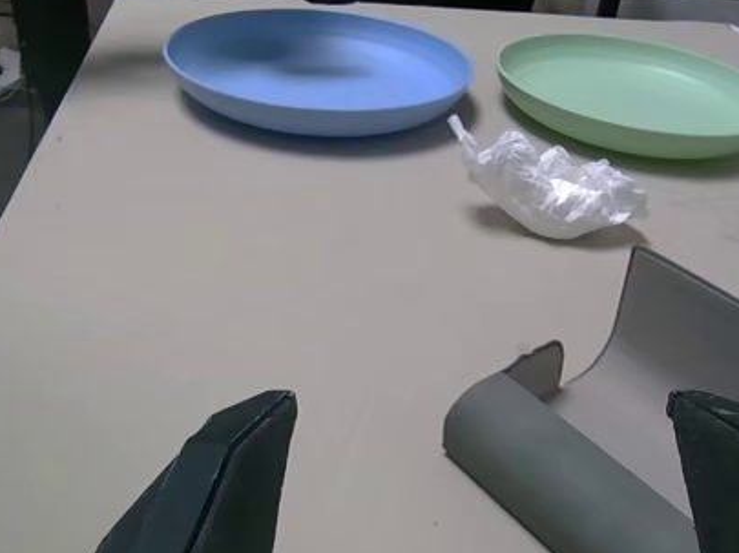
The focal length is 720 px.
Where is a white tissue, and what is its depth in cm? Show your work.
Pixel: (561, 199)
Endpoints: (466, 163), (632, 217)
Apparent size = √((632 - 466)² + (217 - 163)²) = 175 px
Actual size ≈ 8.4 cm
Distance from the camera = focal length · actual size / apparent size = 720 · 8.4 / 175 = 34.6 cm
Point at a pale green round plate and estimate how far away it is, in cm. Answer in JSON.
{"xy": [626, 95], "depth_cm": 50.8}
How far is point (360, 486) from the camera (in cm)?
21.6
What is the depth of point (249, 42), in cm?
50.2
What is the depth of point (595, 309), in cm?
30.7
